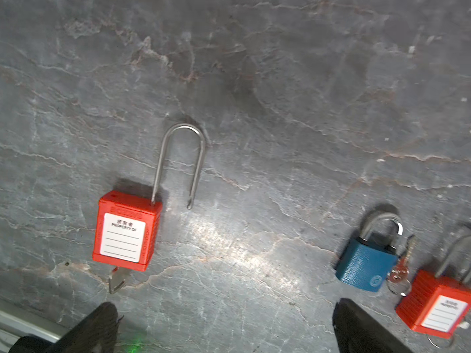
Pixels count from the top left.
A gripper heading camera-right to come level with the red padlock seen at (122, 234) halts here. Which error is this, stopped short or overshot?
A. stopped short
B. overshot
B.
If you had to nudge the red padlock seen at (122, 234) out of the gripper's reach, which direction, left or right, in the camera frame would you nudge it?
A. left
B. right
A.
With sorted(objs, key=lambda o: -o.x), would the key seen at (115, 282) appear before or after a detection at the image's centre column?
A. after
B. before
A.
